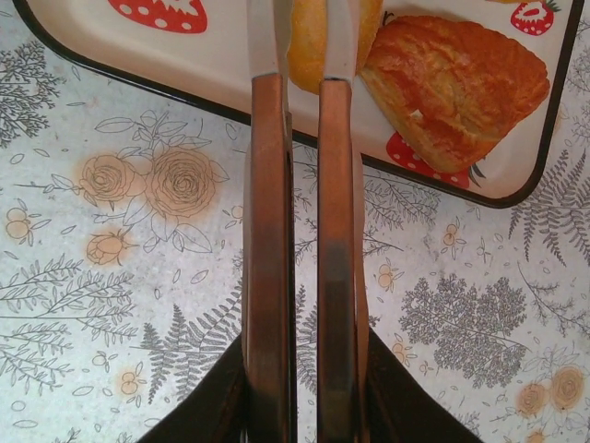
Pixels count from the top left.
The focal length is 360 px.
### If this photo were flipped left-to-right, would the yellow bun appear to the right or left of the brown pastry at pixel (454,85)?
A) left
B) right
B) right

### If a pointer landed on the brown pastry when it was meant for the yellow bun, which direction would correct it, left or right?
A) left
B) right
A) left

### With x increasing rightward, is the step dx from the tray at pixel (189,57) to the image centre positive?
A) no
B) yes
B) yes

